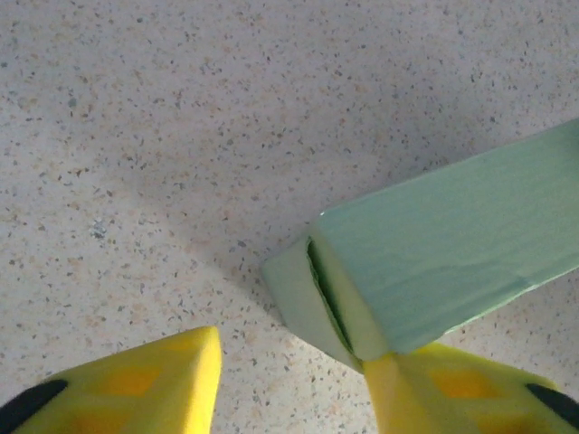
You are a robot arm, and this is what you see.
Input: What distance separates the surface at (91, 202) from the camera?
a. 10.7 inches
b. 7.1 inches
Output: b
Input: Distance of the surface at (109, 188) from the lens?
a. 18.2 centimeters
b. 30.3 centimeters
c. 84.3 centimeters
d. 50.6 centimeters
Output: a
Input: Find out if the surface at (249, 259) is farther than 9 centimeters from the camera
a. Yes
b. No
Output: a
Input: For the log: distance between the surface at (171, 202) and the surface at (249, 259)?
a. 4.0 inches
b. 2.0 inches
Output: b
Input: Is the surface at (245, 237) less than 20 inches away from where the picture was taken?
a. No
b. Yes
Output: b
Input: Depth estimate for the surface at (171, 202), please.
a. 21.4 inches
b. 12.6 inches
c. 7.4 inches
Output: c
